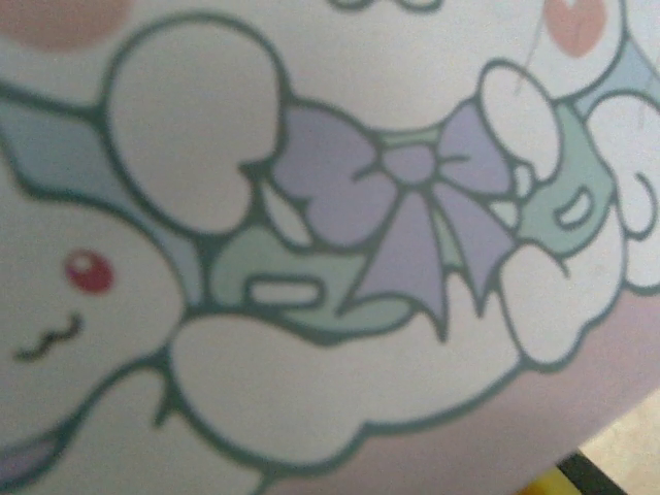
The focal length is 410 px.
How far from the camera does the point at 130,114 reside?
0.189 ft

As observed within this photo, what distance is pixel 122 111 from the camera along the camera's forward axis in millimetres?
57

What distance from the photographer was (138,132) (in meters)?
0.058

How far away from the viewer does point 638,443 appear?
0.566 feet

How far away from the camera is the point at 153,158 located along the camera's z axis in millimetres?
58

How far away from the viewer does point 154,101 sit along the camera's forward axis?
0.058m

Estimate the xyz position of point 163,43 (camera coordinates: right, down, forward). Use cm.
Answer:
(-2.3, -3.0, 5.9)

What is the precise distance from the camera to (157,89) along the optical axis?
0.058 m

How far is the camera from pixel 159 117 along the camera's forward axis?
0.059 metres

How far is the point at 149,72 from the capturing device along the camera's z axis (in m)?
0.058
